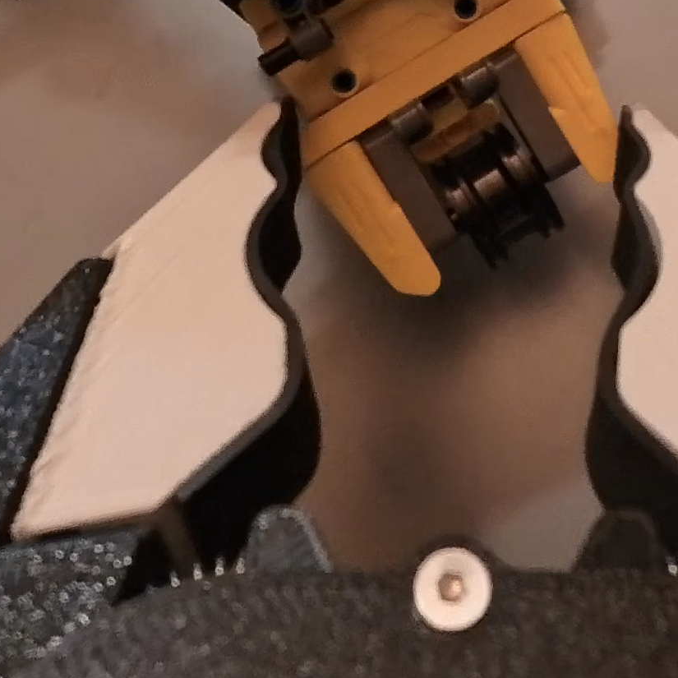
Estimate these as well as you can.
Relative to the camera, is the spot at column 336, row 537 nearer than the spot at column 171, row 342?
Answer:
no
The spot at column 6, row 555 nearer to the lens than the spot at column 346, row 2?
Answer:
yes
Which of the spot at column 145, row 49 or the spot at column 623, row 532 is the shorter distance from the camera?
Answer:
the spot at column 623, row 532
